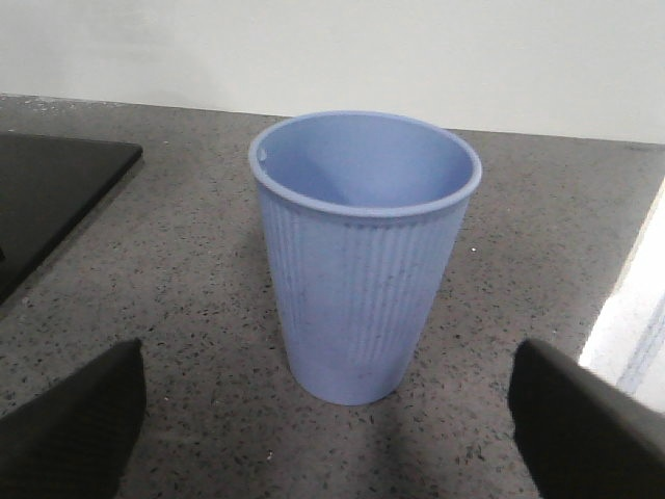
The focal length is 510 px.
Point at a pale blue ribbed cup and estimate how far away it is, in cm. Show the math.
Position in the image: (366, 191)
Opposite edges: (355, 112), (405, 371)
Size in the image = √((405 − 355)² + (371 − 112)²) = 264 px
Real size ≈ 11.1 cm
Distance = focal length × real size ÷ size in the image = 510 × 11.1 ÷ 264 = 21.4 cm
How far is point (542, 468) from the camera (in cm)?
9.2
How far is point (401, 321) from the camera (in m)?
0.187
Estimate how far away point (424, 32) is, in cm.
43.0
